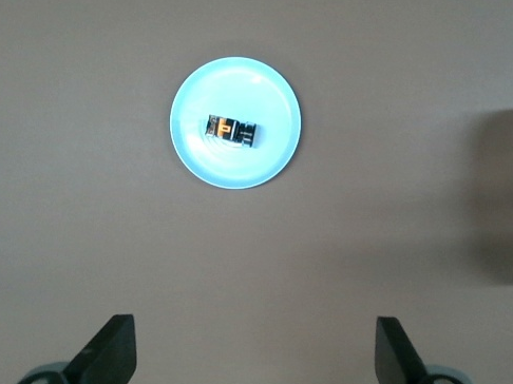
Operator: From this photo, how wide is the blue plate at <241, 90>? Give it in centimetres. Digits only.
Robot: 18.6
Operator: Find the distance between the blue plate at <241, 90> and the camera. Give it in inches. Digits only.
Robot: 23.3
